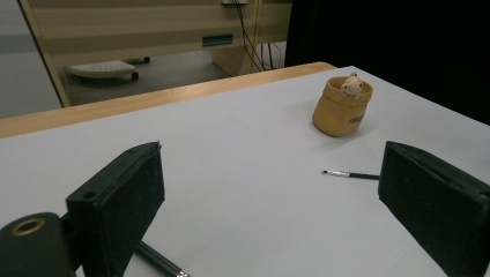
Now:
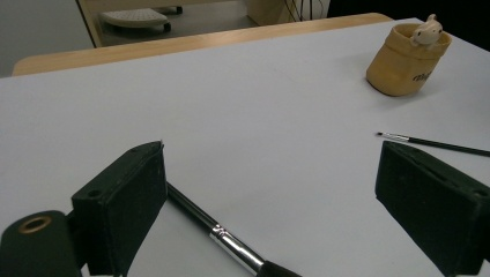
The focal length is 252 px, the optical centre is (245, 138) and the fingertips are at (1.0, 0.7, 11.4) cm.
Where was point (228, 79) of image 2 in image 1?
[191, 131]
